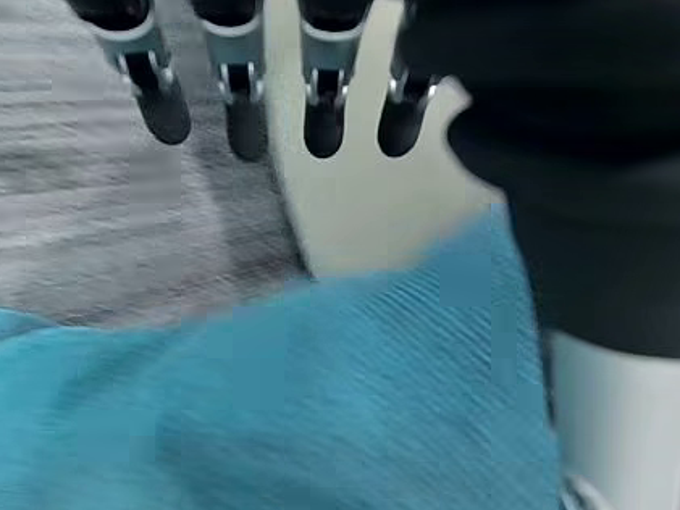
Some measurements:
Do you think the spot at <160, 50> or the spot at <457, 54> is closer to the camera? It's the spot at <457, 54>.
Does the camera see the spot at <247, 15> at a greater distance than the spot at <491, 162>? Yes.
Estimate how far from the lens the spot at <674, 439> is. Depth: 0.066 m.
